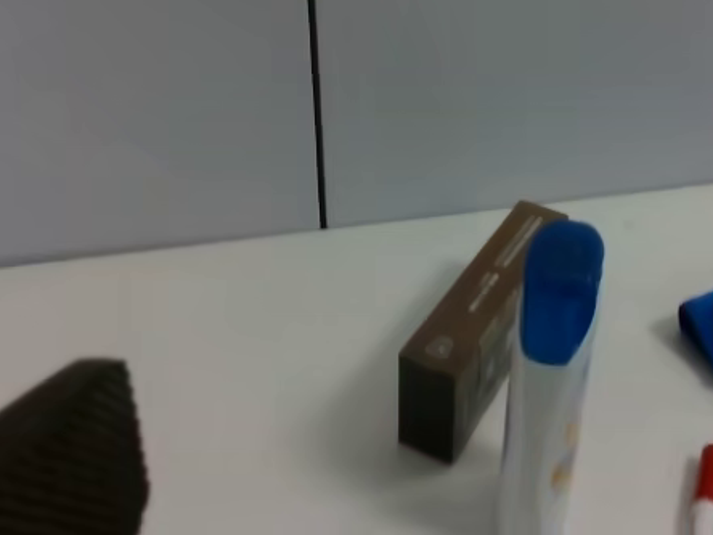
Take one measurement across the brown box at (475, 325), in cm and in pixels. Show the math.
Actual span ≈ 16.1 cm
Edges: (405, 443), (545, 209)
Span in pixels = √((545 - 405)² + (443 - 209)²) = 273 px
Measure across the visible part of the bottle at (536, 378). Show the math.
Actual span ≈ 3.2 cm
Edges: (511, 375), (584, 384)
Span in pixels = √((584 - 511)² + (384 - 375)²) = 74 px
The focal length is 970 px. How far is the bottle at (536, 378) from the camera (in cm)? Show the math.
Distance from the camera = focal length · actual span / span in pixels = 970 · 3.2 / 74 = 41.9 cm
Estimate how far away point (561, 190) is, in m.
0.714
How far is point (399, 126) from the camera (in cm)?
63.7
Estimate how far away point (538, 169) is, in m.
0.694
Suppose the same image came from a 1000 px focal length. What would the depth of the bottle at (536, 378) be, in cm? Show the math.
Distance from the camera = focal length · actual span / span in pixels = 1000 · 3.2 / 74 = 43.2 cm
